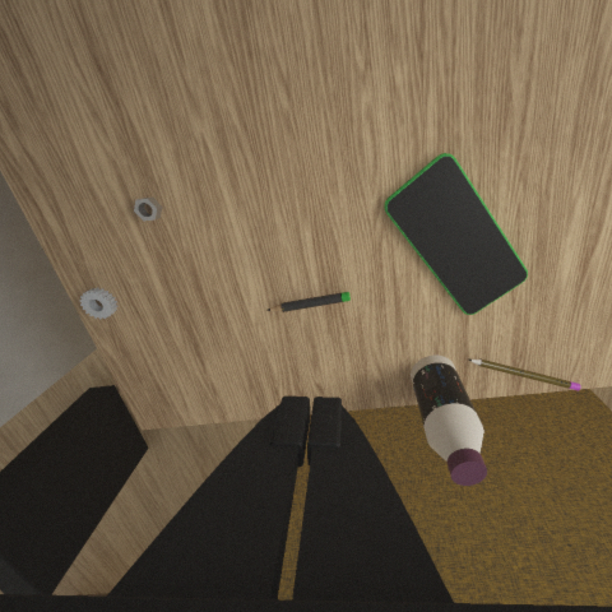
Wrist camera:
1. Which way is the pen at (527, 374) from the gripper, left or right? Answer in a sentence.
With the gripper as reference, the pen at (527, 374) sits to the right.
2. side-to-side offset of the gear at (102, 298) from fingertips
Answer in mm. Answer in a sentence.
With respect to the gripper tips, the lateral displacement of the gear at (102, 298) is 245 millimetres left.
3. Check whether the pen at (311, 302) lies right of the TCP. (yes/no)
No.
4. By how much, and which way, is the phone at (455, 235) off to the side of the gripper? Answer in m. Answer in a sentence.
To be in line with the phone at (455, 235), the fingertips should slide 0.113 metres right.
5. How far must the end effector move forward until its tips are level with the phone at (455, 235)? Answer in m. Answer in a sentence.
The approach-axis offset between the TCP and the phone at (455, 235) is 0.232 metres.
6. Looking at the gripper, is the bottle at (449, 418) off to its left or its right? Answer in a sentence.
Compared with the jaws, the bottle at (449, 418) is off to the right.
